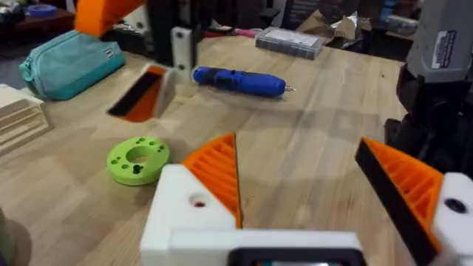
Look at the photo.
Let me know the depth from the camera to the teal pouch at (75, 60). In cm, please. roughly 54.2 cm
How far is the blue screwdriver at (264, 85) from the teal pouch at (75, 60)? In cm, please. roughly 38.9 cm
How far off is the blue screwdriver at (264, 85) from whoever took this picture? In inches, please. roughly 22.4 in
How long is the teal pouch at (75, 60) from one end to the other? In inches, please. roughly 8.0 in
